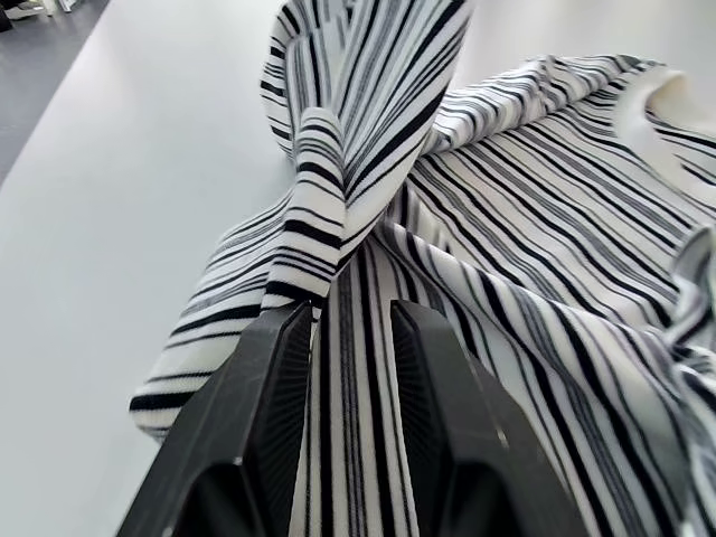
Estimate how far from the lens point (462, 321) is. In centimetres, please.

about 12.8 centimetres

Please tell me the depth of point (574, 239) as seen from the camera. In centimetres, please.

about 15.2 centimetres

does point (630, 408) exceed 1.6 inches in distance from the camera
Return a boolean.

true

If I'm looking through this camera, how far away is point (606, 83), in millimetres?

about 217 millimetres

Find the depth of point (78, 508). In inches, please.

about 4.0 inches

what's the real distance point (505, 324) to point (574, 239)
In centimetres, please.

about 6.5 centimetres

